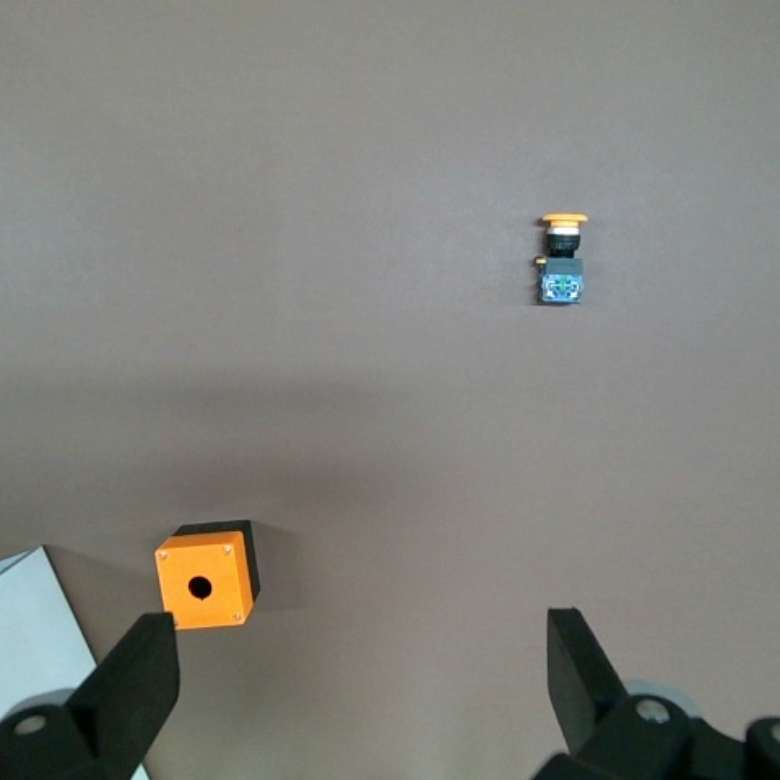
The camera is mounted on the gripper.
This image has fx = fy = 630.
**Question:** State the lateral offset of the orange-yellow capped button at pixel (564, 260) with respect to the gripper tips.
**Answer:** right by 6.1 in

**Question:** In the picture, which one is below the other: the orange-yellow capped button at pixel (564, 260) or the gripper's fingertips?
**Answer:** the gripper's fingertips

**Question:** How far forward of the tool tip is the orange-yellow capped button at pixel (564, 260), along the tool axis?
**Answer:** 15.6 in

